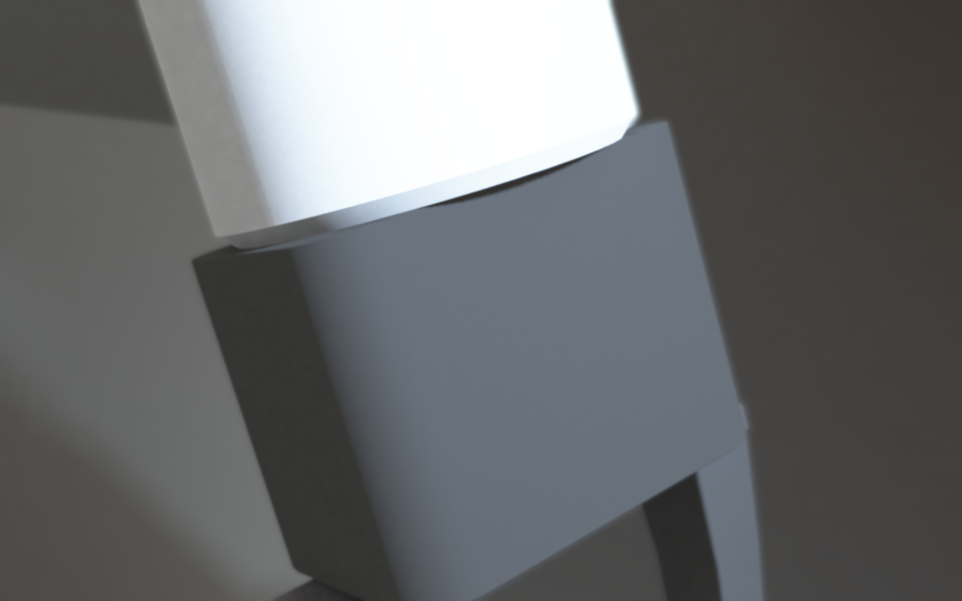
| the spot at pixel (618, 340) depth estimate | 19 centimeters |
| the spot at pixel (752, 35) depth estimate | 325 centimeters |
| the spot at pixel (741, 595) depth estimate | 23 centimeters |
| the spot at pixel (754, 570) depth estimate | 23 centimeters |
